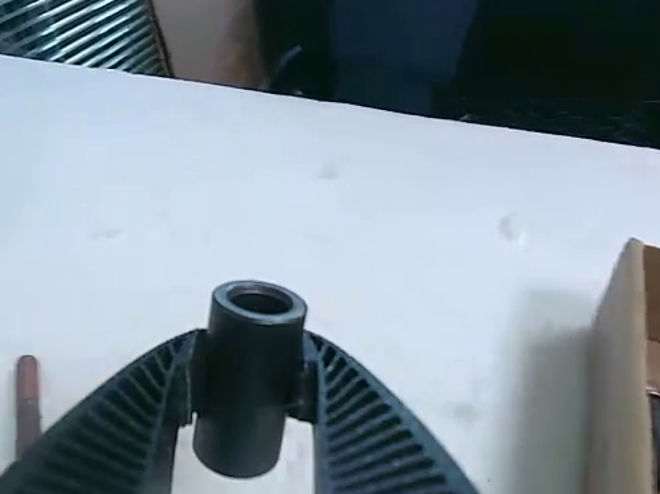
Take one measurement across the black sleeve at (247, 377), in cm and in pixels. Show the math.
Real size ~ 4.4 cm
Edge pixels: (239, 477), (255, 281)
Apparent size = sqrt((255 - 239)**2 + (477 - 281)**2) = 197 px
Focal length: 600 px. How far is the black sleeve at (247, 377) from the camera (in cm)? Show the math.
Depth = focal length * real size / apparent size = 600 * 4.4 / 197 = 13.4 cm
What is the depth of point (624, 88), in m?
0.67
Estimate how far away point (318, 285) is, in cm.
32.2
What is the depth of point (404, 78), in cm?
54.2
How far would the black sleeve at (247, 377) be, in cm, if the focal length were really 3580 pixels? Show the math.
Depth = focal length * real size / apparent size = 3580 * 4.4 / 197 = 80.0 cm
